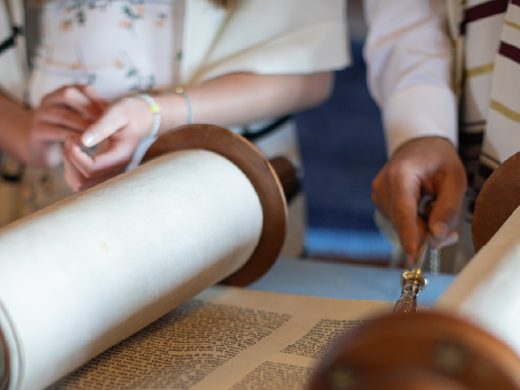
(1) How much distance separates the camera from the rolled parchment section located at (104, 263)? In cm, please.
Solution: 90.4 cm
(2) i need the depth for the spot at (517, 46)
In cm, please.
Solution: 118.6 cm
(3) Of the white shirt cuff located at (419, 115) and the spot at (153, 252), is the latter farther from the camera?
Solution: no
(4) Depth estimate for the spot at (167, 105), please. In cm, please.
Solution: 128.2 cm
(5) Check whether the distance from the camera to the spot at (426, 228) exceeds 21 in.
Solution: yes
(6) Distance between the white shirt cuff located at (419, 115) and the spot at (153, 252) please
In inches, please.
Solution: 19.5 in
